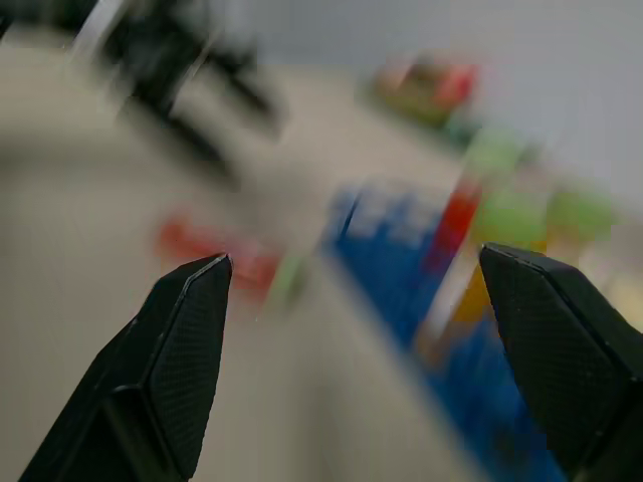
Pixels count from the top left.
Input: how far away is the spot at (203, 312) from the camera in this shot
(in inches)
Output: About 3.1in
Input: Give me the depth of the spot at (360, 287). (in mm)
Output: About 291mm
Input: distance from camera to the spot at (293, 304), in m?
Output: About 0.261m
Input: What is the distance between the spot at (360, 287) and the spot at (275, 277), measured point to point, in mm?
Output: About 66mm
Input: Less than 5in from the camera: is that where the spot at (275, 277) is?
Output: No
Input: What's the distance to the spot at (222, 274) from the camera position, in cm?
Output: About 9.4cm
